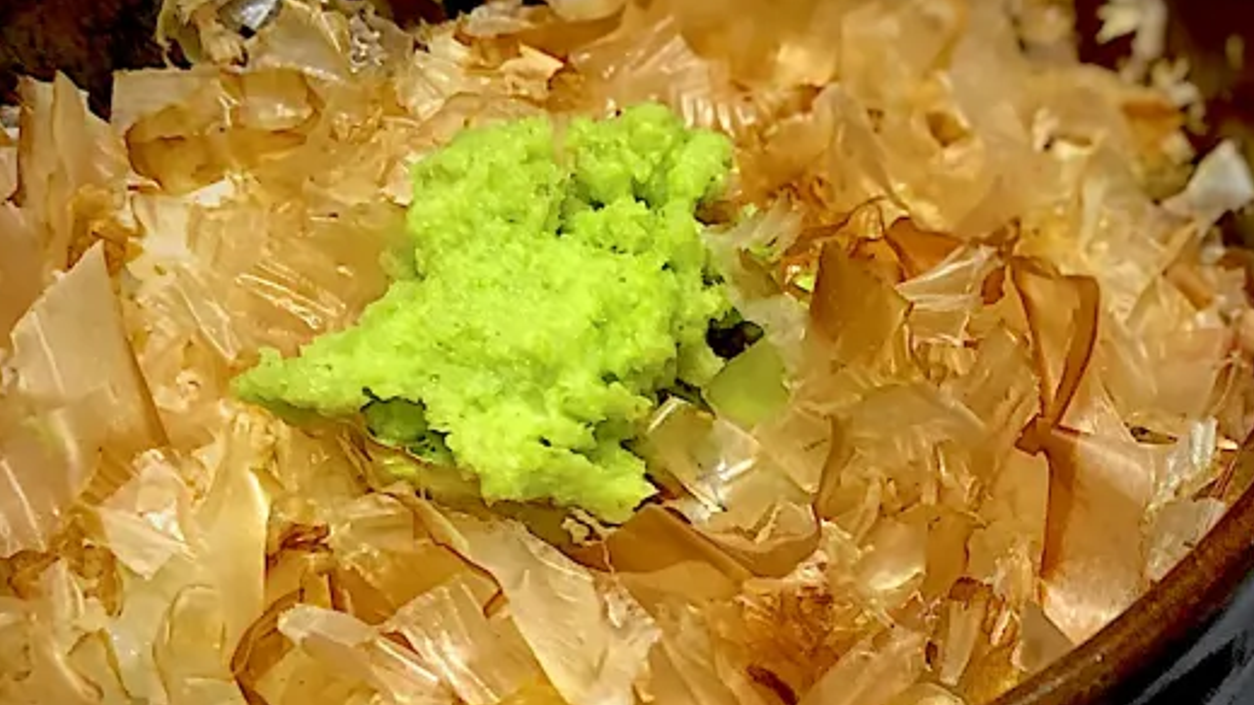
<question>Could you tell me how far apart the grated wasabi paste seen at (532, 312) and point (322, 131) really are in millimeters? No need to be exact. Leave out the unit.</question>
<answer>46</answer>
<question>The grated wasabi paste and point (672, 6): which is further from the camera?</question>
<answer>point (672, 6)</answer>
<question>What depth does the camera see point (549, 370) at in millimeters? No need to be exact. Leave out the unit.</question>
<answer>313</answer>
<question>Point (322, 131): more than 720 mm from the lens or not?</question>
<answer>no</answer>
